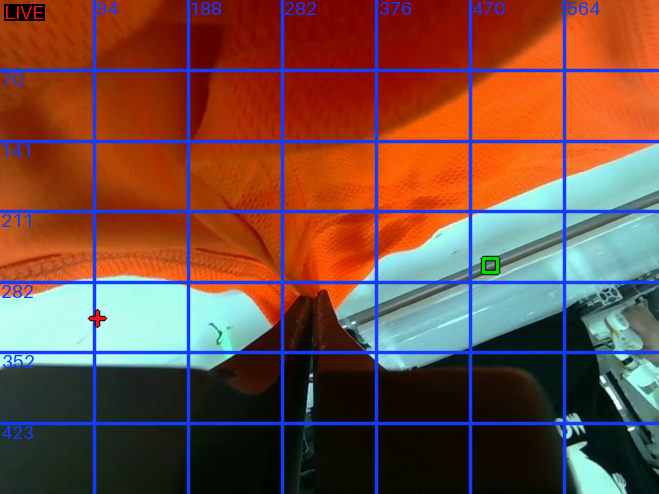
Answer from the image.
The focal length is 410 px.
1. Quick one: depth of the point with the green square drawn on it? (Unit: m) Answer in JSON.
{"answer_m": 0.273}
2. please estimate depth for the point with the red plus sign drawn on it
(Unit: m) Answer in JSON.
{"answer_m": 0.153}
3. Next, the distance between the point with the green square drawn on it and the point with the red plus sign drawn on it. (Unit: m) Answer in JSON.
{"answer_m": 0.231}
